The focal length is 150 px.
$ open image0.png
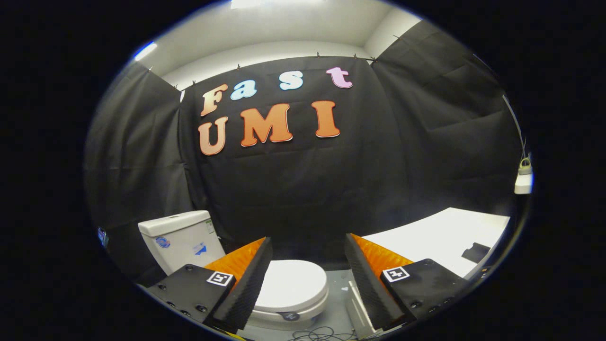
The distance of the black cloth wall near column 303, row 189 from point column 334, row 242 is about 0.582m.
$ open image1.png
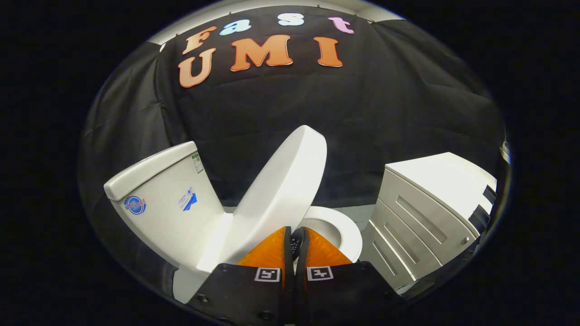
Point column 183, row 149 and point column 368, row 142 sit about 1.157m from each other.
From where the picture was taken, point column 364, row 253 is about 0.518m away.
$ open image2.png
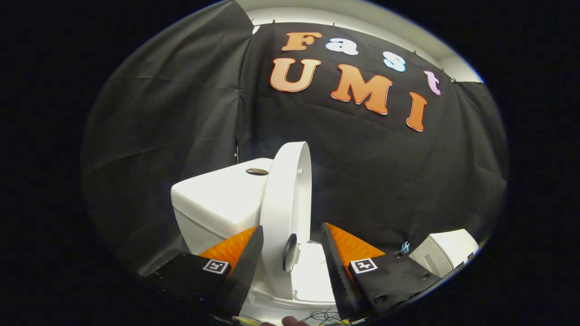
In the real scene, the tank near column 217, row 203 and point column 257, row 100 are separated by 1.132m, point to point.
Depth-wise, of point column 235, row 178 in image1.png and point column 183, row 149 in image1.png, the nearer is point column 183, row 149 in image1.png.
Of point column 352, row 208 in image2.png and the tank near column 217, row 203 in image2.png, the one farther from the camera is point column 352, row 208 in image2.png.
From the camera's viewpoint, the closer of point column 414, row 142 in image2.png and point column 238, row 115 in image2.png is point column 414, row 142 in image2.png.
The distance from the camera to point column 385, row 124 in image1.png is 0.953m.
